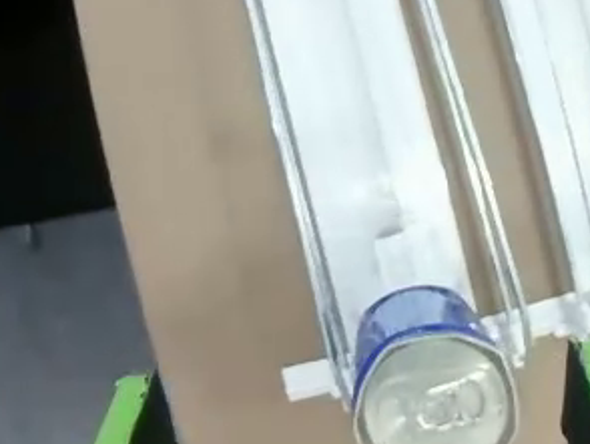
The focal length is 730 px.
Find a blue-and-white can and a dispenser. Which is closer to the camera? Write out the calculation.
Blue-and-white can: at (436, 404), depth ≈ 21.1 cm
Dispenser: at (356, 117), depth ≈ 34.9 cm
Depths: 21.1 < 34.9
Answer: blue-and-white can
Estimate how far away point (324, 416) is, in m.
0.35
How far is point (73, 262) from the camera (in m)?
1.24
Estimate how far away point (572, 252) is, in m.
0.34
